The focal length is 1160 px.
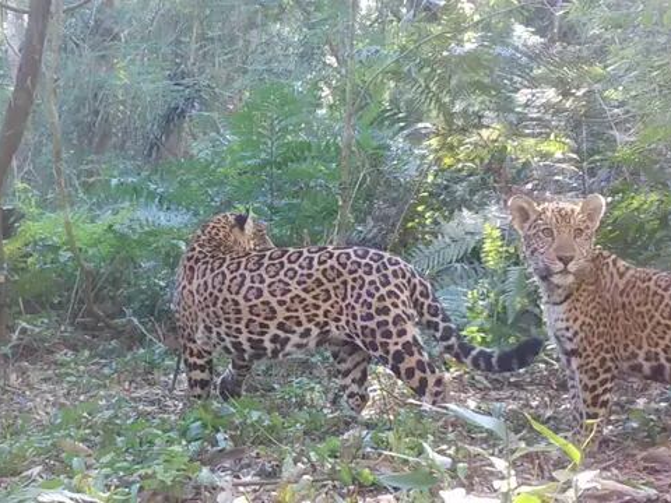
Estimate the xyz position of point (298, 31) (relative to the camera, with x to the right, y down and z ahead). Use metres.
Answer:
(-0.57, -3.38, 17.84)

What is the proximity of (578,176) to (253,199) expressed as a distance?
120 inches

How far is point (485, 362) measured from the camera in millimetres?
7433

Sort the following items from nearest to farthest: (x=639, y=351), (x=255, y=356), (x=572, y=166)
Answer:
(x=639, y=351) < (x=255, y=356) < (x=572, y=166)

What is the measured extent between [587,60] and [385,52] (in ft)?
6.48

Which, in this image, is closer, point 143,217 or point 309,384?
point 309,384

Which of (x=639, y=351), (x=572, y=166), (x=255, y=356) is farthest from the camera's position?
(x=572, y=166)

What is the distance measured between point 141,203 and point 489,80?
3955 mm

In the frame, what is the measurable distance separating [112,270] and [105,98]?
977 cm

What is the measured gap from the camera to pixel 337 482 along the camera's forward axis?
195 inches

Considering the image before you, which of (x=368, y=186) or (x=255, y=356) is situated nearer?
(x=255, y=356)

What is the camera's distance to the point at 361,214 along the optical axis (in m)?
11.9

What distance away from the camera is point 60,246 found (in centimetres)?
1122

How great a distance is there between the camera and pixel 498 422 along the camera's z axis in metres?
3.90

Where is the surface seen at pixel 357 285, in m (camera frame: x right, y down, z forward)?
(0.14, 0.23, 7.75)

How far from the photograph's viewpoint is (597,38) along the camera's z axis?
40.4 ft

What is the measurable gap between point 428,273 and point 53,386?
359 cm

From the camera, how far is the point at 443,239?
35.6 ft

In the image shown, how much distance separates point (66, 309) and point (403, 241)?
338 centimetres

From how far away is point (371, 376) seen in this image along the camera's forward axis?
8.89 m

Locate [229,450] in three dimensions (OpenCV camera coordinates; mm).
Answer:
(-552, 1041, 6072)

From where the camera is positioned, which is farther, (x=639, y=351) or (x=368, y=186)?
(x=368, y=186)

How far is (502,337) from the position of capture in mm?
9469
